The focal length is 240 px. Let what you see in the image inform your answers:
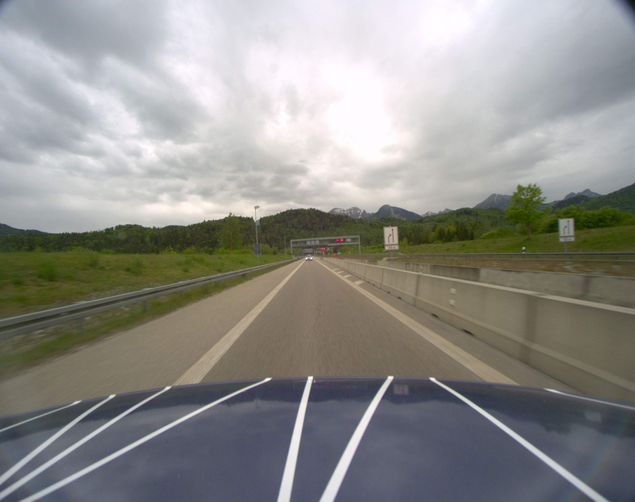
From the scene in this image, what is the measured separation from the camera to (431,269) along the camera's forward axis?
42.4 ft

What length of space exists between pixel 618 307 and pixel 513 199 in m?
32.6

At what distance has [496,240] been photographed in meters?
37.0

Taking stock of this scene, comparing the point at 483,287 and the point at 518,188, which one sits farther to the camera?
the point at 518,188

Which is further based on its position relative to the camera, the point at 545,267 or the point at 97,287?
the point at 97,287

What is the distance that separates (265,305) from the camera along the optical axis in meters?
8.02

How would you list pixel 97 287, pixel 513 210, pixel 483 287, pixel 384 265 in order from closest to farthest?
pixel 483 287
pixel 97 287
pixel 384 265
pixel 513 210

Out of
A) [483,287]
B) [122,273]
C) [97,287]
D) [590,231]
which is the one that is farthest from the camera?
[590,231]

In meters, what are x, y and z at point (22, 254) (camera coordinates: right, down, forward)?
(-14.00, 0.18, 10.83)

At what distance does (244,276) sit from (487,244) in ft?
123

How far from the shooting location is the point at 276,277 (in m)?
18.7

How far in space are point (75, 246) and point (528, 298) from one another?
1130 inches

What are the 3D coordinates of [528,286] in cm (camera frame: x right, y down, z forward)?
(627, 107, 724)

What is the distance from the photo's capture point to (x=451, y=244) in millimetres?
47994

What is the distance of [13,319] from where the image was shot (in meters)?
6.43

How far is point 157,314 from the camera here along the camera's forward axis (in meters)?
7.00

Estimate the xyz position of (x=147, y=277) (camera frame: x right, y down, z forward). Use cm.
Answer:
(-1025, 161, 1395)

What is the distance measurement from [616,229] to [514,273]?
26435 millimetres

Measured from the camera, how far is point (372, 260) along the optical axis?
25.2 m

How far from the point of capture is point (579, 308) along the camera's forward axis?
577cm

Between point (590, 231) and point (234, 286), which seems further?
point (590, 231)

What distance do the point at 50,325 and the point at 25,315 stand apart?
4.73 meters

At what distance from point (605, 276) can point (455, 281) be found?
190 inches
